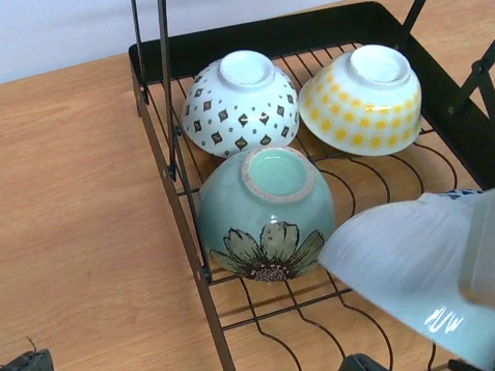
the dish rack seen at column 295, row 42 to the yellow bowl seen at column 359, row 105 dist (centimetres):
13.8
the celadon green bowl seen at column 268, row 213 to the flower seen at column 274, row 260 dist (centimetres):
3.7
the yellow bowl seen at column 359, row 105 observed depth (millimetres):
361
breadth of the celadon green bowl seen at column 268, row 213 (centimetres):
10.6
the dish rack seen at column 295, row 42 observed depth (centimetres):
45.1
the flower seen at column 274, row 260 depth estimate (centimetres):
30.4
